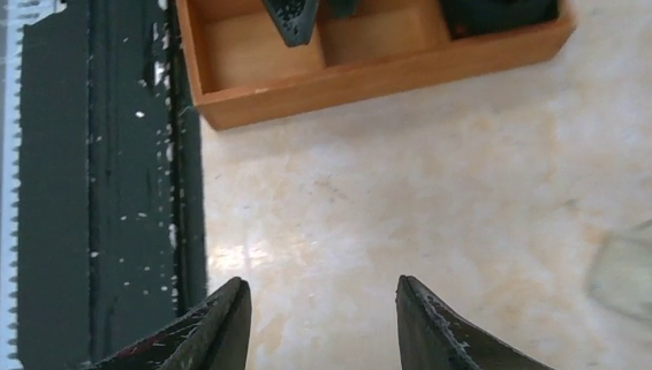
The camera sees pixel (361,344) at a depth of 33.4 cm.
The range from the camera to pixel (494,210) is 35.3 cm.
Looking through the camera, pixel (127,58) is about 39.7 cm away.
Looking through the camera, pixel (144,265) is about 35.5 cm away.
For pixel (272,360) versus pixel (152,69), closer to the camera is pixel (272,360).
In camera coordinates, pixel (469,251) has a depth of 34.6 cm.
